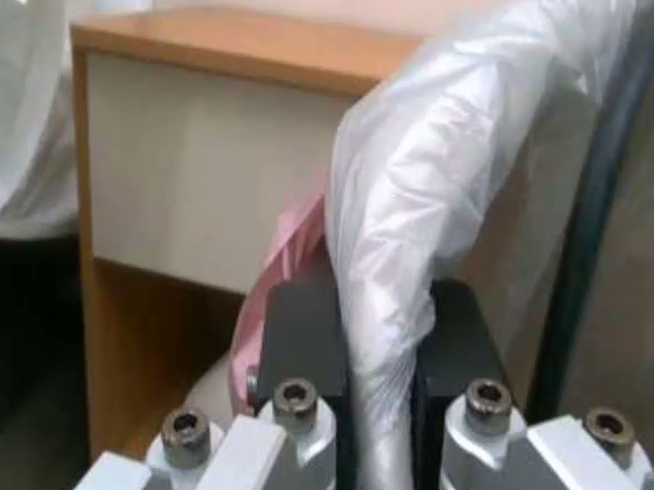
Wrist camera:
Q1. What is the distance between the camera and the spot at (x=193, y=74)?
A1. around 459 mm

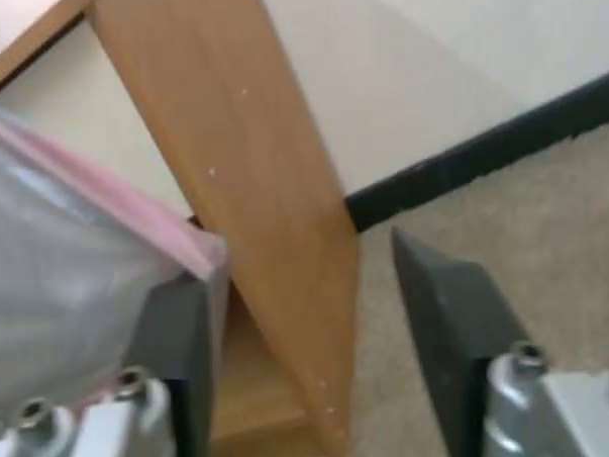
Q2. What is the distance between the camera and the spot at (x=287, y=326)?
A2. around 506 mm

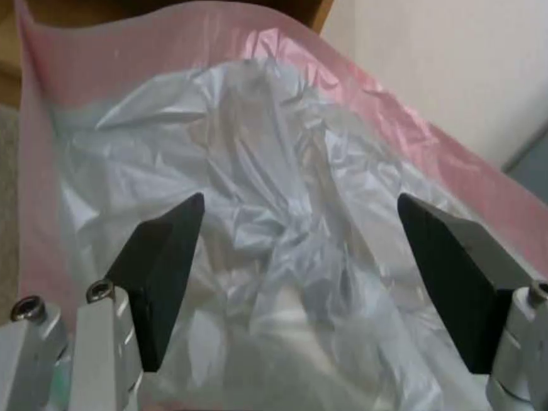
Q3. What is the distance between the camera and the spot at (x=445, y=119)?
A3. around 880 mm

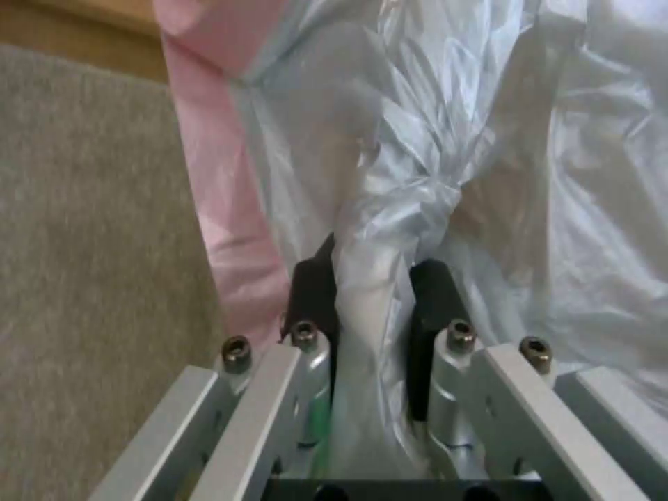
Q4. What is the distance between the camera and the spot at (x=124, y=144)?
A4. around 348 mm

